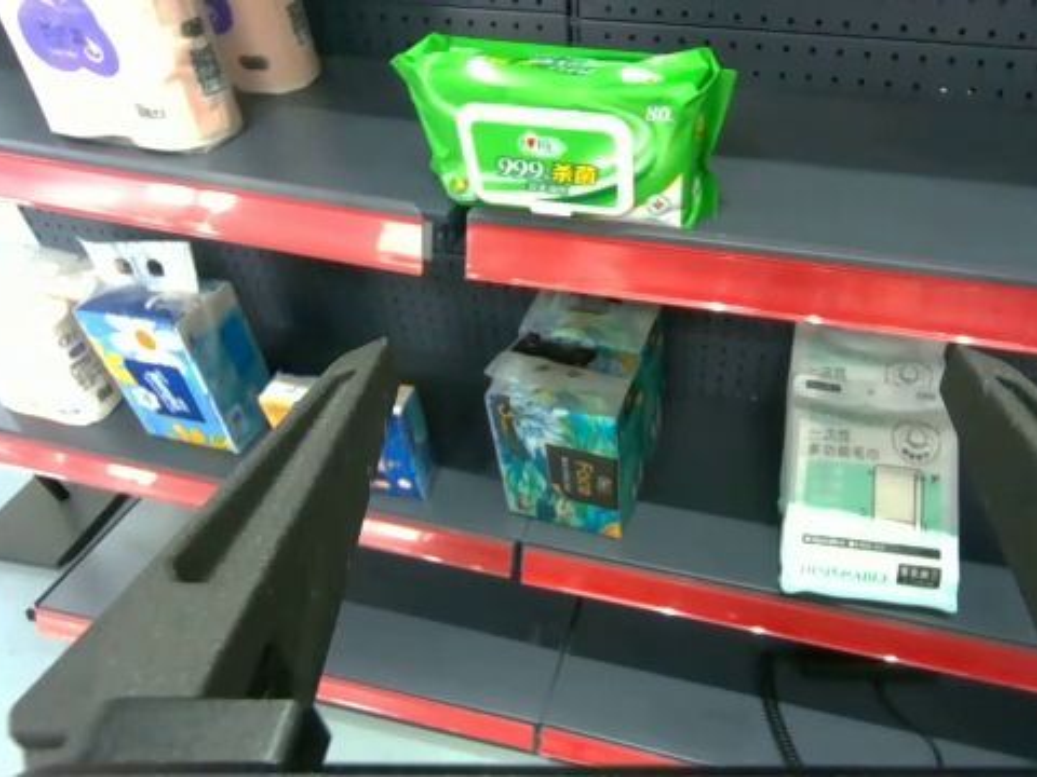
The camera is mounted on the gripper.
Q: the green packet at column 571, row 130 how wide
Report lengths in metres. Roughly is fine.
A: 0.10 metres
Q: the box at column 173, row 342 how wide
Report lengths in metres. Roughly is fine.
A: 0.15 metres
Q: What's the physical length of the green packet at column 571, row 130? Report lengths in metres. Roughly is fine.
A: 0.19 metres
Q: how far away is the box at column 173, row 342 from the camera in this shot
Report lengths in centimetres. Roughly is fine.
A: 71 centimetres
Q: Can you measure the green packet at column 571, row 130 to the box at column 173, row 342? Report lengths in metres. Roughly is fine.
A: 0.52 metres
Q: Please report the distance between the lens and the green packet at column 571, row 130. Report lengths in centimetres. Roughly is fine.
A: 43 centimetres
